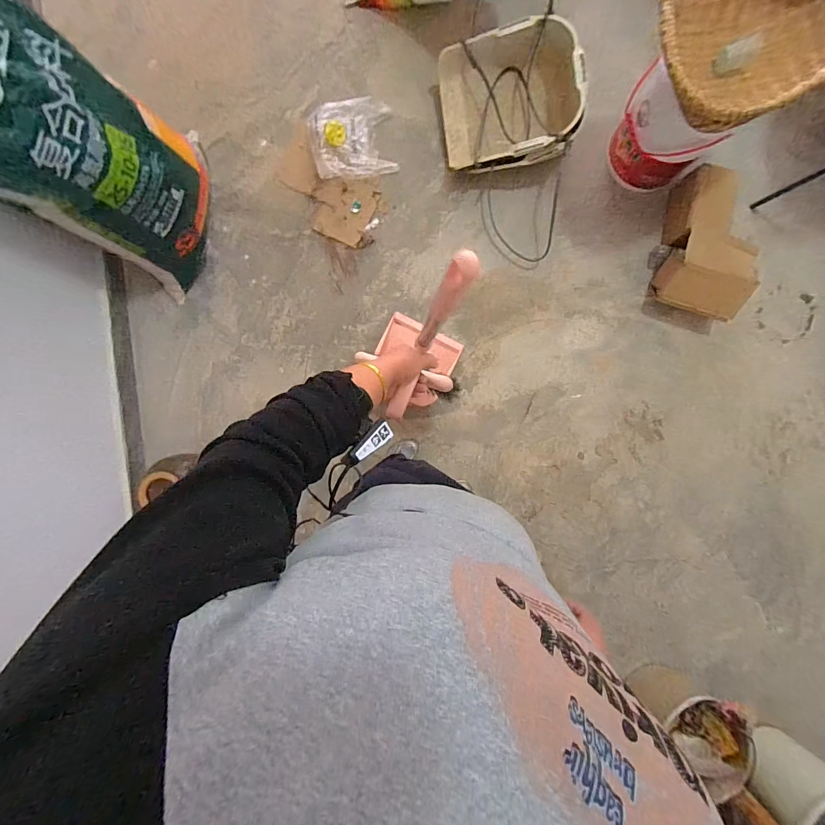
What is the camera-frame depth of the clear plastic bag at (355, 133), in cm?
120.3
